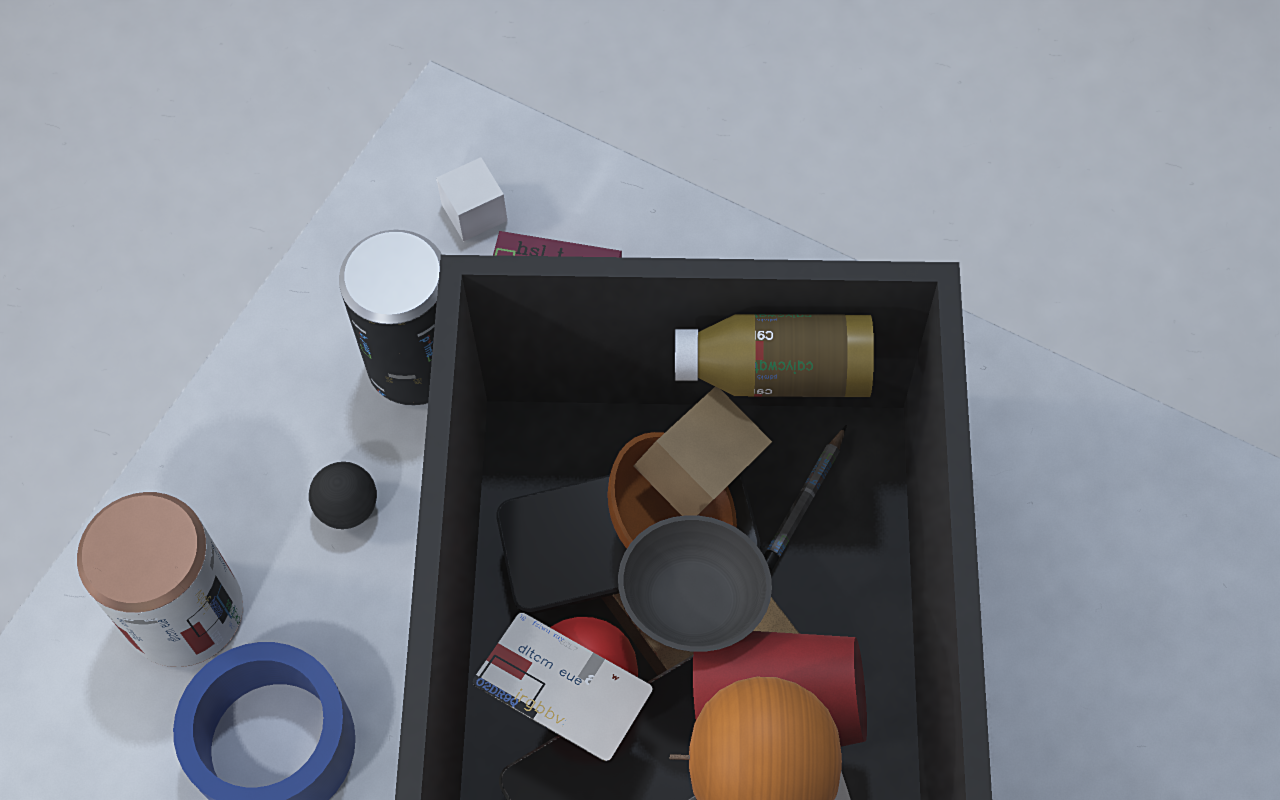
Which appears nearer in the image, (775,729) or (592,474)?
(775,729)

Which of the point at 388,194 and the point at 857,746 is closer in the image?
the point at 857,746

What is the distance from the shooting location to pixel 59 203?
2.22 meters

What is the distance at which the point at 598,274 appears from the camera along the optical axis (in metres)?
1.04

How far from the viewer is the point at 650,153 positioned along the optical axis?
2243 millimetres

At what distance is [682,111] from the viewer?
227.0cm

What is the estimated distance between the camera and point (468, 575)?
110.3 cm

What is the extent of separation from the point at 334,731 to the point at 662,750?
191 mm

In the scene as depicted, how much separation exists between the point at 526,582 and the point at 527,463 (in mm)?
108

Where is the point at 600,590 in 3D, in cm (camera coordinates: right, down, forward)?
(-2.4, 11.4, 108.6)

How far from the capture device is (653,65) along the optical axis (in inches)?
90.60

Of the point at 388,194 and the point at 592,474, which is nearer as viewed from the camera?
the point at 592,474

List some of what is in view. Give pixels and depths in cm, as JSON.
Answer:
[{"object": "block", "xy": [702, 453], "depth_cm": 104.5}, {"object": "pencil", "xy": [803, 500], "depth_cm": 115.0}]

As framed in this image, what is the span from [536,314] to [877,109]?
1.27 metres

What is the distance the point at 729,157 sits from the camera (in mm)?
2239

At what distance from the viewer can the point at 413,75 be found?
7.544 feet

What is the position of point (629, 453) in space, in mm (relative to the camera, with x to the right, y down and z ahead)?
(-6, 32, 1068)

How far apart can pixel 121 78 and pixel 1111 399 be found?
153.1 centimetres
